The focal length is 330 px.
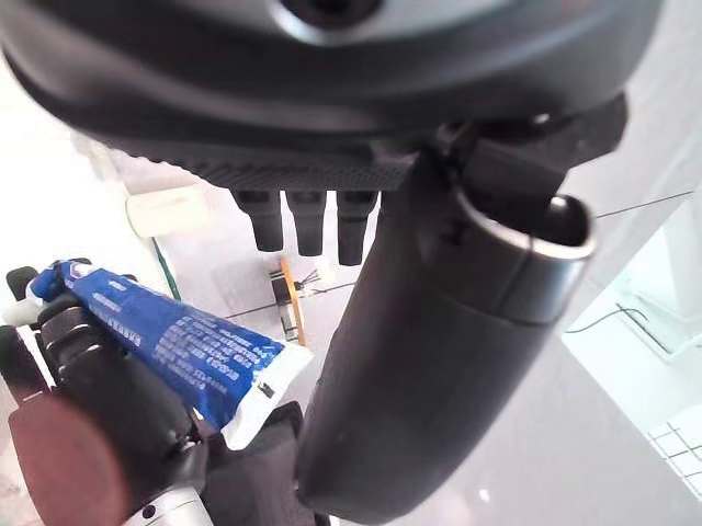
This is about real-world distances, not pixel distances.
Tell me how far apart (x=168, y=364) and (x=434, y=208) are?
12.8 centimetres

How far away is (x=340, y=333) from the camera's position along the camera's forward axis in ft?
0.289

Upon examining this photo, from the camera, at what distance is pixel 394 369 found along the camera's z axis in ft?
0.242

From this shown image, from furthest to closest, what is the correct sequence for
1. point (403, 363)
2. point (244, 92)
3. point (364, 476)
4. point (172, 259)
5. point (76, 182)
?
point (172, 259), point (76, 182), point (364, 476), point (403, 363), point (244, 92)

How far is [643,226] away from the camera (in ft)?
3.458

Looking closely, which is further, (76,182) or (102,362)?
(76,182)

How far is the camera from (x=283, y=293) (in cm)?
72.6

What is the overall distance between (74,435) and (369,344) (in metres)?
0.188

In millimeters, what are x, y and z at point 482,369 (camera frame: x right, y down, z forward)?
(26, 20, 68)

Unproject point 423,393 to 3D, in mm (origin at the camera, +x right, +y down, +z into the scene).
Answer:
(16, 27, 74)

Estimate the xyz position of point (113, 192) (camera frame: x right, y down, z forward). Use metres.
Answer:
(-0.361, -0.124, 0.497)

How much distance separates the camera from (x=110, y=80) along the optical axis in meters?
0.048

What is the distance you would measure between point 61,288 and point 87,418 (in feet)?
0.326

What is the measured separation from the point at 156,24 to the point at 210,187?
62.2 cm

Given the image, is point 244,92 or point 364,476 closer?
point 244,92

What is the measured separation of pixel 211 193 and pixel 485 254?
639mm

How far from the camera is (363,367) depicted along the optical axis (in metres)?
0.078

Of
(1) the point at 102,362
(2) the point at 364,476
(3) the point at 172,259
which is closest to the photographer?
(2) the point at 364,476

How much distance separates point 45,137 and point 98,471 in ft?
1.327

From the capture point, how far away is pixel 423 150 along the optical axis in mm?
59

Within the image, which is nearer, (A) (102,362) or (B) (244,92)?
(B) (244,92)

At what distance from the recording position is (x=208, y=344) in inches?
5.23

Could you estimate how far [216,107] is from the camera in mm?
49
